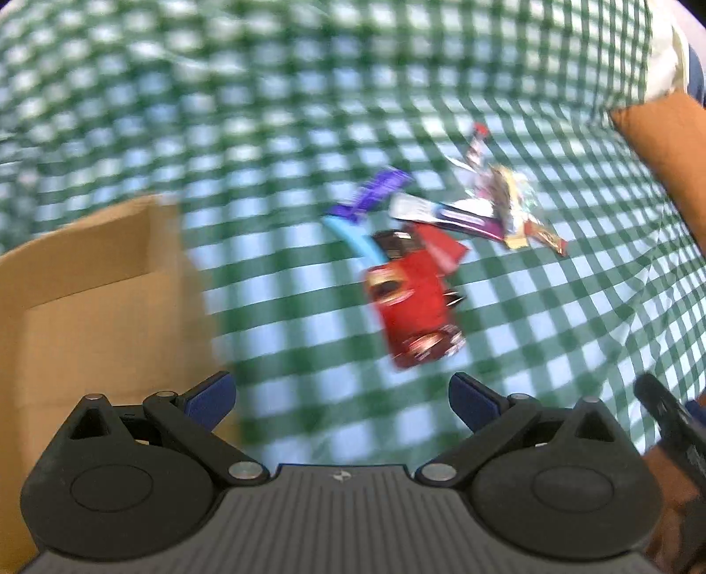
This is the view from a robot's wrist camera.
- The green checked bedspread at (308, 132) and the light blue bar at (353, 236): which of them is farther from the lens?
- the green checked bedspread
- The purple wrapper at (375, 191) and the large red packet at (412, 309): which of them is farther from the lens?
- the purple wrapper
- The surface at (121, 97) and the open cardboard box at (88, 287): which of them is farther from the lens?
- the surface at (121, 97)
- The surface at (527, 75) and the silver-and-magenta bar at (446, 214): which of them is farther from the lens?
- the surface at (527, 75)
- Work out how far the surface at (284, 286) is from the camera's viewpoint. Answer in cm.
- 35.2 cm
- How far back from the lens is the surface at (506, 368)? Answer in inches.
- 12.2 in
